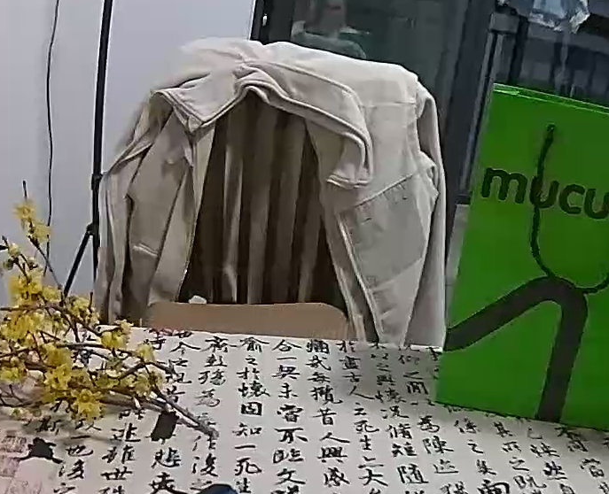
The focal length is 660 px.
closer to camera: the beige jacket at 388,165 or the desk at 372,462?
desk
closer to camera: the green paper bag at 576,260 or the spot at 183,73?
green paper bag at 576,260
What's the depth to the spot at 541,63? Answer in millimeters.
3532
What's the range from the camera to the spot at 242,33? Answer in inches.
73.1
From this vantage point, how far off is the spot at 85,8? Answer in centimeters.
168.4
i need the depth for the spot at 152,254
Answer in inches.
50.6
